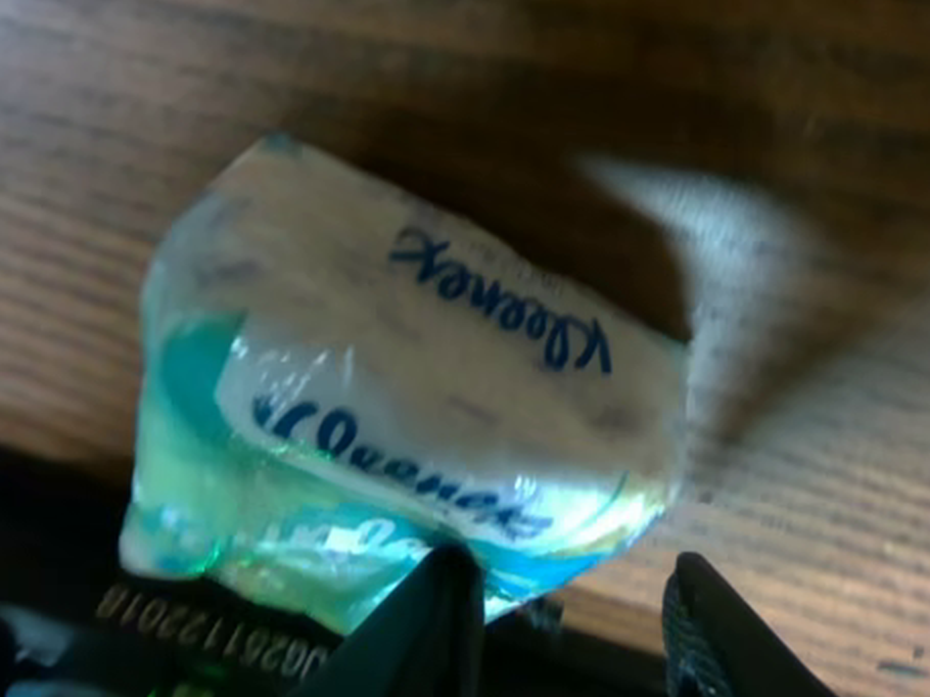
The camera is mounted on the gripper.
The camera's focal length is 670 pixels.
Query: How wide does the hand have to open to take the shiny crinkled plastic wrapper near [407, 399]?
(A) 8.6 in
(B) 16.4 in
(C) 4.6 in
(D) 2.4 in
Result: (D)
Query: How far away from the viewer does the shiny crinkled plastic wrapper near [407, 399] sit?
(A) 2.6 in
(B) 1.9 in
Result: (A)
